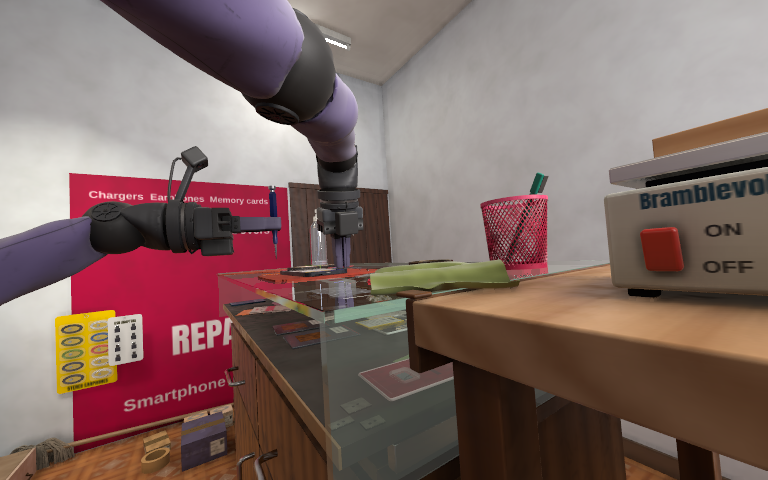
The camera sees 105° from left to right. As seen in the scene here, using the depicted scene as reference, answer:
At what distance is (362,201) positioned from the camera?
2.60 meters

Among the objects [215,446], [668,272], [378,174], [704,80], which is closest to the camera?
[668,272]

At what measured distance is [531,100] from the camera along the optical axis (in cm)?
159.9

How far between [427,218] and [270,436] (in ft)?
6.49

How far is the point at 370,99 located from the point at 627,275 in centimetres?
291.0

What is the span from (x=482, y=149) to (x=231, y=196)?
1715mm

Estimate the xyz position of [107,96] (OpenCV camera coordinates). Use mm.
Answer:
(-1620, -841, 1724)

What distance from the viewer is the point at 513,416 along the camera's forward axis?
7.49 inches

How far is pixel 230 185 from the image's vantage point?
204.2 centimetres

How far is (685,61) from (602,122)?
30.1 cm

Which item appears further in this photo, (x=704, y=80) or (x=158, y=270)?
(x=158, y=270)

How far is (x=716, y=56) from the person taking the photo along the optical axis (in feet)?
3.41

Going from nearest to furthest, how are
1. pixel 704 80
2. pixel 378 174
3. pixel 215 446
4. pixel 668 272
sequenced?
1. pixel 668 272
2. pixel 704 80
3. pixel 215 446
4. pixel 378 174

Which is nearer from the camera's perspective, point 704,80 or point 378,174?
point 704,80

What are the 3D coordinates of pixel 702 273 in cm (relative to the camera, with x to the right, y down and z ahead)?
(15.2, 1.6, 14.0)

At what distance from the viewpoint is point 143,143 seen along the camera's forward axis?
180.0 centimetres

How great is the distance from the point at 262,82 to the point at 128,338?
2.07 metres

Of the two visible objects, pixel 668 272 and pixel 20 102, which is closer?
pixel 668 272

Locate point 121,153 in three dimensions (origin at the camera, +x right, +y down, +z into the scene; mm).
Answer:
(-1553, -512, 1740)

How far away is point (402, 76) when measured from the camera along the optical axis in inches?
100.08

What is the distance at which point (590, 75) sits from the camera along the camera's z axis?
136.2 cm

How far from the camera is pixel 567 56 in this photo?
144.2cm

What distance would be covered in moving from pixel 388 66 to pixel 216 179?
168.3 cm
